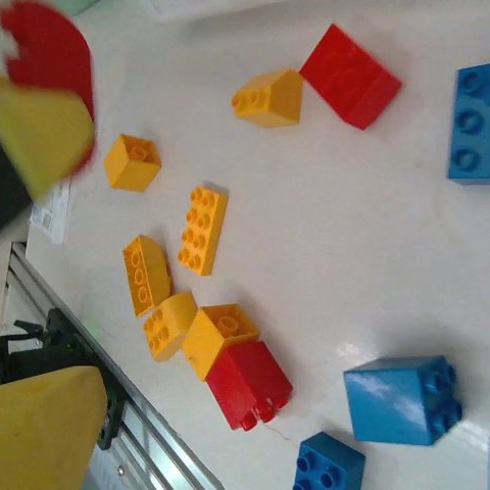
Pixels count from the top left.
Prompt: If this image were a map with north pointing up, which of the red block at 341,70 or the small blue brick at 402,402 would lie further north?
Response: the red block

Prompt: Scanning the photo bottom row first and moving up, which gets encountered later, the red block at 341,70 or the small blue brick at 402,402?
Response: the red block

Prompt: If the robot grabbed at the view's centre and missed the blue cube at 330,464, on which side of the blue cube at 330,464 did that attempt land, left or right?
Response: left

Prompt: Which half of the picture (left or right) would you mask so that the red block at 341,70 stays visible?
Response: left

